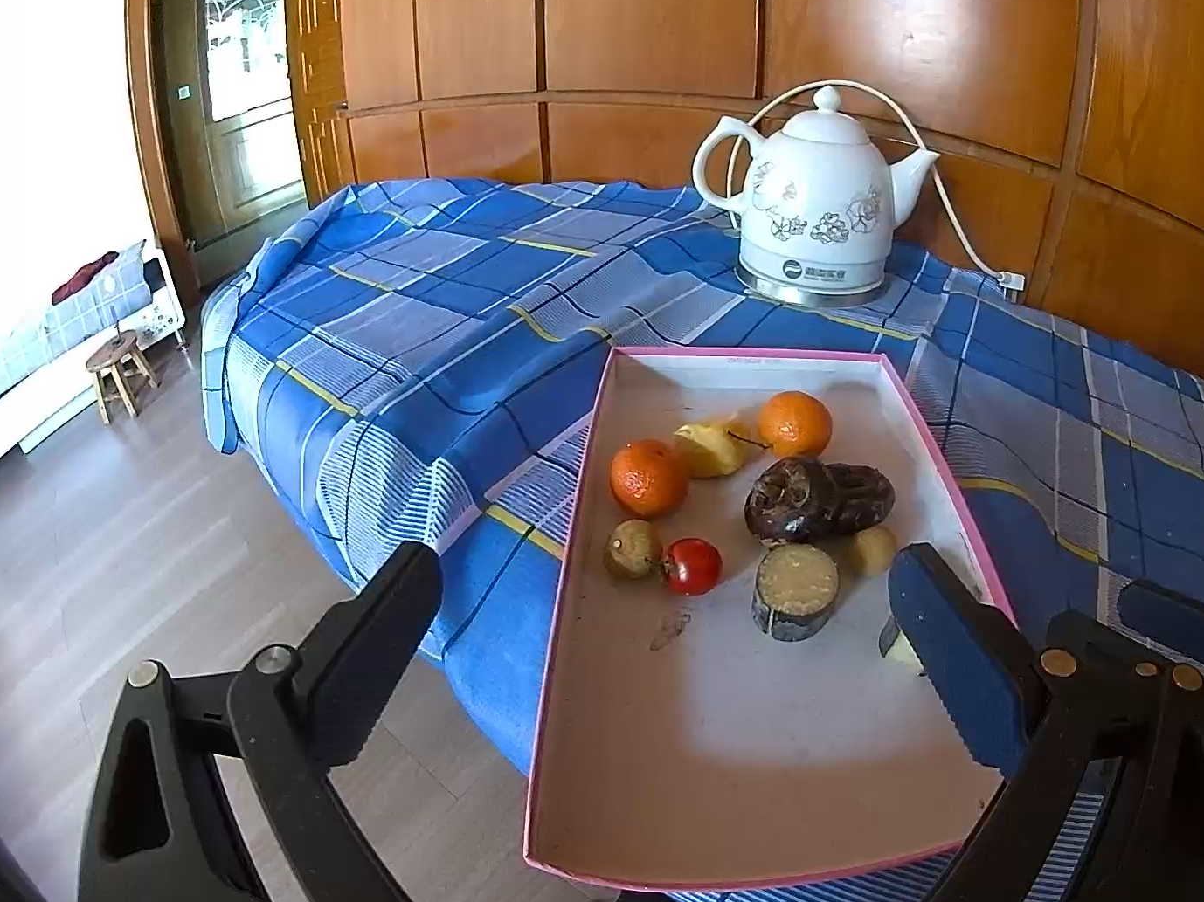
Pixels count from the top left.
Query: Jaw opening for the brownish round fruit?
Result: I'd put it at 2.4 cm.
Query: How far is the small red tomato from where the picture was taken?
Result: Its depth is about 21.8 cm.
